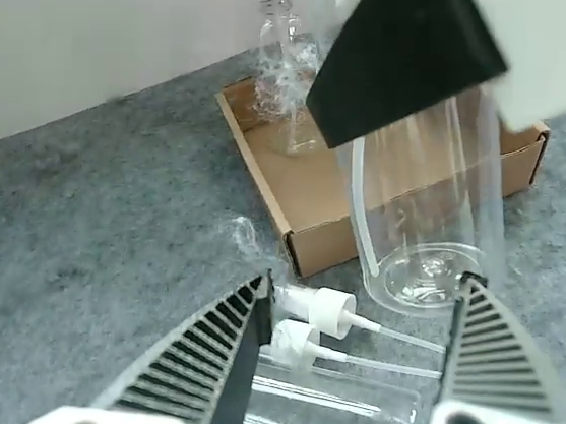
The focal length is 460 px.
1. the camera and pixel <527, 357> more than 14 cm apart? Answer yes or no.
No
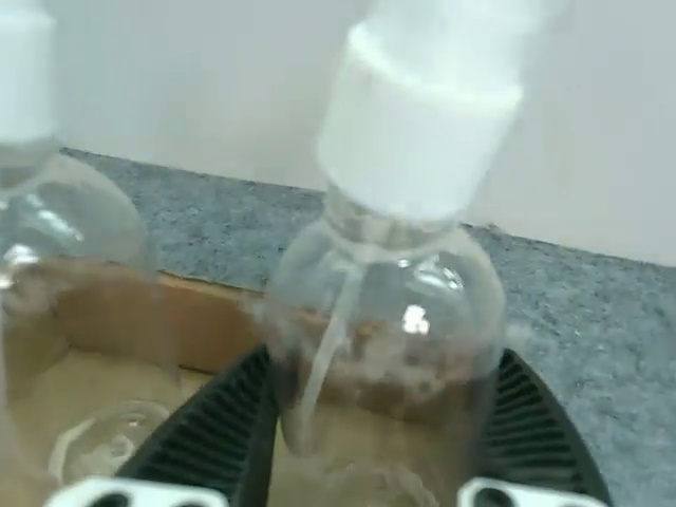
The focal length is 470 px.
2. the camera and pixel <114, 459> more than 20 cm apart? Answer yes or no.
No
